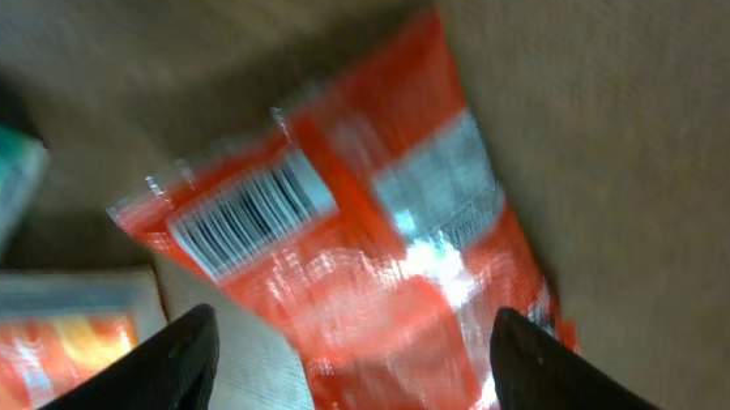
1. by how far is the white barcode at (261, 209) above or below the gripper axis in the wrist cam image
I need it in meters. Answer in a sentence.
The tool-frame vertical offset from the gripper line to the white barcode at (261, 209) comes out to 0.011 m up.
2. Depth reading at the white barcode at (261, 209), in meters? Answer in a sentence.
The estimated depth of the white barcode at (261, 209) from the camera is 0.121 m.
3. how far ahead of the gripper tips is the red pouch along its axis
I need it in meters. Answer in a sentence.
For the fingertips to be even with the red pouch, the arm must advance 0.036 m.
4. left shift needed to align gripper with the white barcode at (261, 209)? (yes/no)
yes
5. In the gripper frame, how far must I translate up or down so I'm aligned with the red pouch, in meters? Answer in a sentence.
According to the wrist camera, the red pouch sits relative to the claw's center line at 0.005 m up.
